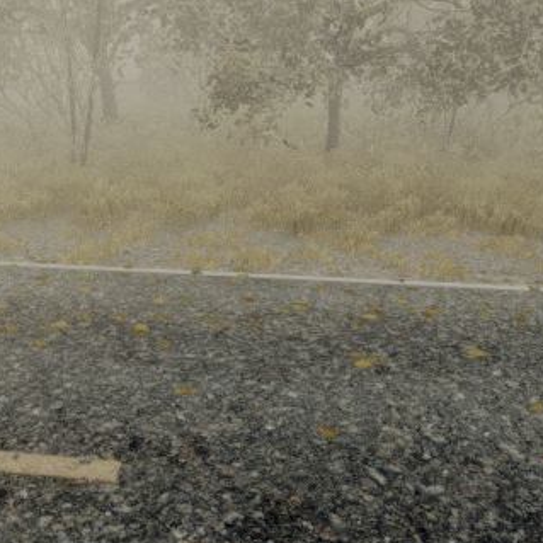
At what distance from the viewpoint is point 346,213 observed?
353 inches

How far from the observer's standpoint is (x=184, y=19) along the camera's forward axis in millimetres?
14205

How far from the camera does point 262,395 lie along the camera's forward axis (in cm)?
385

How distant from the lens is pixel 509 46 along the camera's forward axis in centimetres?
1149

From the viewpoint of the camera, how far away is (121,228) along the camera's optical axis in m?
8.35

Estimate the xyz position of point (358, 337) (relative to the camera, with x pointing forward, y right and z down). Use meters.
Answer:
(4.90, 0.73, 0.61)

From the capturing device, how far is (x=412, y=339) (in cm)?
495

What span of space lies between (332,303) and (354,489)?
2.77 metres

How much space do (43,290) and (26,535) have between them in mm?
3455

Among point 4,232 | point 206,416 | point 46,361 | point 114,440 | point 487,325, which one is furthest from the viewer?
point 4,232

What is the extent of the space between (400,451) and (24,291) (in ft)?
13.0

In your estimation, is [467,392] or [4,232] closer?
[467,392]

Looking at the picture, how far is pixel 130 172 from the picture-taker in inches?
450

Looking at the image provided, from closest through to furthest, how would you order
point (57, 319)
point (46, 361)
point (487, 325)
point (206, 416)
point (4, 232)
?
point (206, 416) < point (46, 361) < point (57, 319) < point (487, 325) < point (4, 232)

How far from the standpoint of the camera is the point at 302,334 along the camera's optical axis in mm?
4884

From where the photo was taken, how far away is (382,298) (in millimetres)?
5893

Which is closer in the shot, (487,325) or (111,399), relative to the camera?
(111,399)

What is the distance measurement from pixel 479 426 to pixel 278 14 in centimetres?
1070

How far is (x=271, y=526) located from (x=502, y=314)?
12.5ft

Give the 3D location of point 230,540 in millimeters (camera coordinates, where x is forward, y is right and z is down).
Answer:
(2566, -198, 1354)

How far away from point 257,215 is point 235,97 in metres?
3.59

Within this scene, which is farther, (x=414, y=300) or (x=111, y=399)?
(x=414, y=300)

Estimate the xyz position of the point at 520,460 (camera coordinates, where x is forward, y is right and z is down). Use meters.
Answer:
(3.43, 1.48, 1.16)
